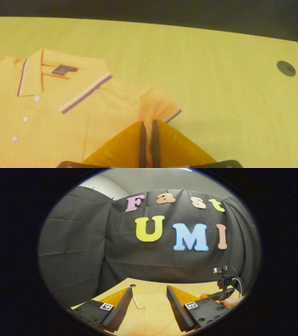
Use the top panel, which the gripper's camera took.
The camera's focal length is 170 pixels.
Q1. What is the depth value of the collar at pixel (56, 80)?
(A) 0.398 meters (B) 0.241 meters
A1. B

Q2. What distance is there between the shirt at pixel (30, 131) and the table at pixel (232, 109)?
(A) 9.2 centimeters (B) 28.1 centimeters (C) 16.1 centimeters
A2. B

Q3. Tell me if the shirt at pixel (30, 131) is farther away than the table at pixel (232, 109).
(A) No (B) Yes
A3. A

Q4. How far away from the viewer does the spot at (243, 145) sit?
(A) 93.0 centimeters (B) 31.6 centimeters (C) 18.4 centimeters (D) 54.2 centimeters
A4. C

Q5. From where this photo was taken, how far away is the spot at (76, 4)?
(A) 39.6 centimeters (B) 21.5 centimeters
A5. A

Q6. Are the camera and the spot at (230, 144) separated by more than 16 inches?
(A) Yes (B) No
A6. B

